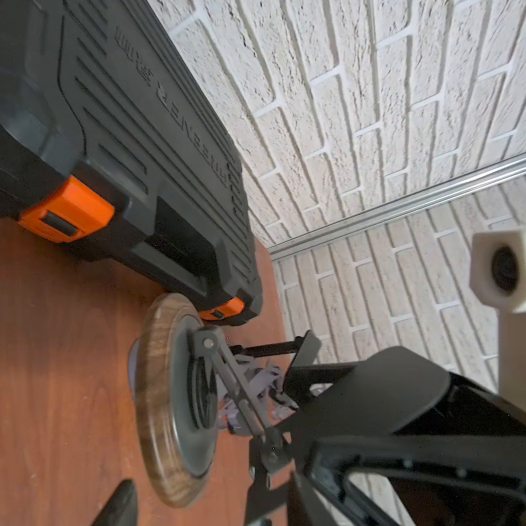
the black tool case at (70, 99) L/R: Left
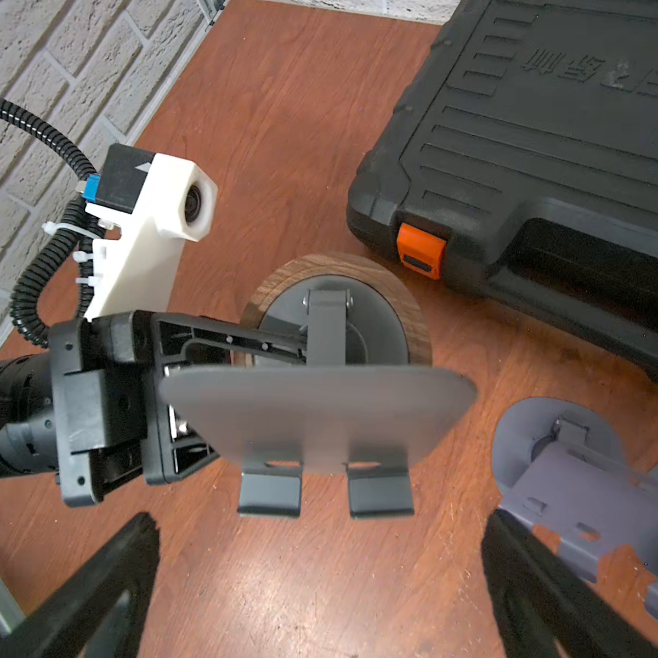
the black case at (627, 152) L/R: Right
